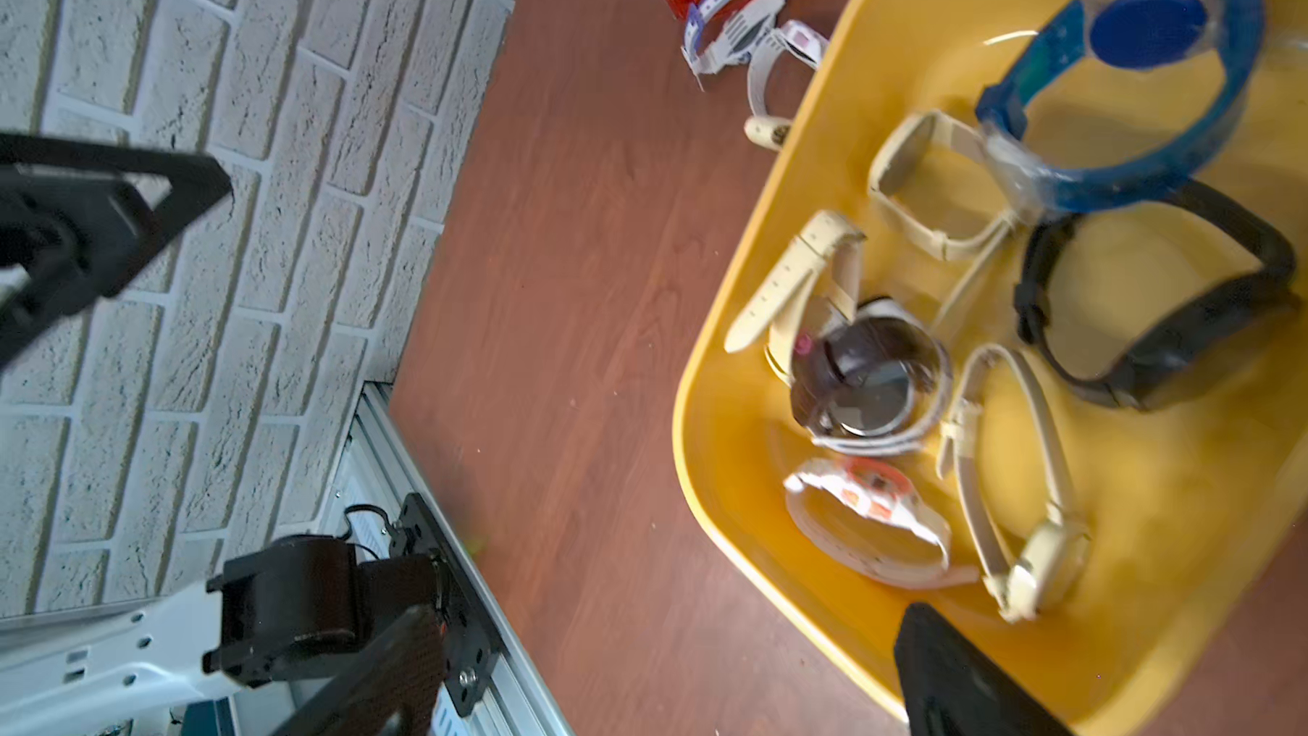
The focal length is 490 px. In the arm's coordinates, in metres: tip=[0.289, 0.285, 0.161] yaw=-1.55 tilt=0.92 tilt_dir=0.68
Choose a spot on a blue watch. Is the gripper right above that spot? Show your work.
Blue watch: pixel (1180, 5)
Going straight down, the gripper lands at: (891, 552)
Error right in the image ≈ 0.106 m
Error up in the image ≈ 0.162 m
Image right, in the arm's axes = (cos(yaw), sin(yaw)) = (cos(-1.55), sin(-1.55)) = (0.021, -1.000)
Image up, in the arm's axes = (-sin(yaw), cos(yaw)) = (1.000, 0.021)
Move = error right × image right + error up × image up = 0.106 × (0.021, -1.000) + 0.162 × (1.000, 0.021) = (0.164, -0.103) m
New position = tip + move = (0.289, 0.285) + (0.164, -0.103) = (0.453, 0.182) m
Distance to move = √(0.164² + (-0.103)²) = 0.194 m
Lined up (within 0.02 m)? 0.194 ≥ 0.02, so no
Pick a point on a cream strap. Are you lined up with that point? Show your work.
Cream strap: pixel (828, 240)
Going straight down, the gripper lands at: (891, 552)
Error right in the image ≈ 0.003 m
Error up in the image ≈ 0.108 m
Image right, in the arm's axes = (cos(yaw), sin(yaw)) = (cos(-1.55), sin(-1.55)) = (0.021, -1.000)
Image up, in the arm's axes = (-sin(yaw), cos(yaw)) = (1.000, 0.021)
Move = error right × image right + error up × image up = 0.003 × (0.021, -1.000) + 0.108 × (1.000, 0.021) = (0.108, -0.001) m
New position = tip + move = (0.289, 0.285) + (0.108, -0.001) = (0.397, 0.284) m
Distance to move = √(0.108² + (-0.001)²) = 0.108 m
Lined up (within 0.02 m)? 0.108 ≥ 0.02, so no
